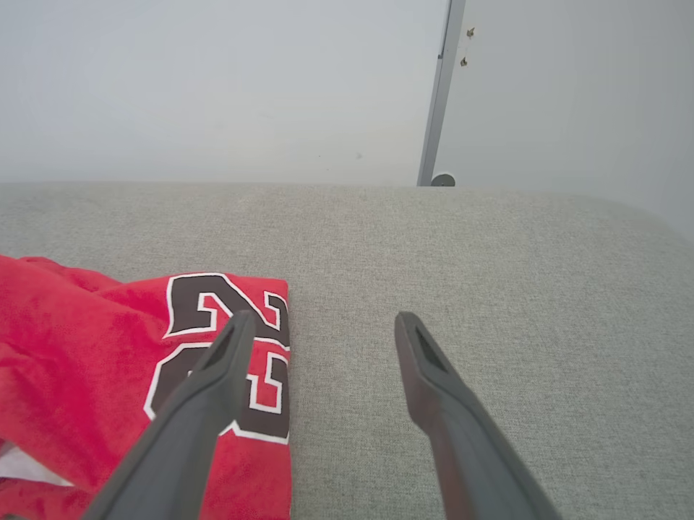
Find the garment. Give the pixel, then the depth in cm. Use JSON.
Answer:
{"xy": [38, 360], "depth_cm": 17.1}

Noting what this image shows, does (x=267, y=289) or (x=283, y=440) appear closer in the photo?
(x=283, y=440)

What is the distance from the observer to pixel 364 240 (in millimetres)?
324

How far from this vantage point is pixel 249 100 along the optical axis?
53.5 centimetres

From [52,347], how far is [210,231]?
0.547 feet

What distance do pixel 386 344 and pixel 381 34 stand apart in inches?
16.90

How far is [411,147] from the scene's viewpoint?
1.913 ft

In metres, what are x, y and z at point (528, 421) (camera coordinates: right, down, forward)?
(0.101, 0.091, 0.207)

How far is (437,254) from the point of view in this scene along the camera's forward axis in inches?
12.28

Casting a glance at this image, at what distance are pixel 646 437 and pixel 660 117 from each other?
60.0 cm

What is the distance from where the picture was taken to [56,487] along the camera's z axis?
0.16 metres

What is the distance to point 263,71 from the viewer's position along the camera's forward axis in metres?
0.51

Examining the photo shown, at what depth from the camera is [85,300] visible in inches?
7.16

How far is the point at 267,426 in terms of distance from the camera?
0.569 ft

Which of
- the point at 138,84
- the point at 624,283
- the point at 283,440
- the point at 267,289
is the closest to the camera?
the point at 283,440

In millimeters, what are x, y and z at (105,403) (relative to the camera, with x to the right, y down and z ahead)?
(-114, 68, 160)

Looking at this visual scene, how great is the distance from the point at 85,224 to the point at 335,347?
278 mm

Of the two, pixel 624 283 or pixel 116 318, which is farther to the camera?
pixel 624 283
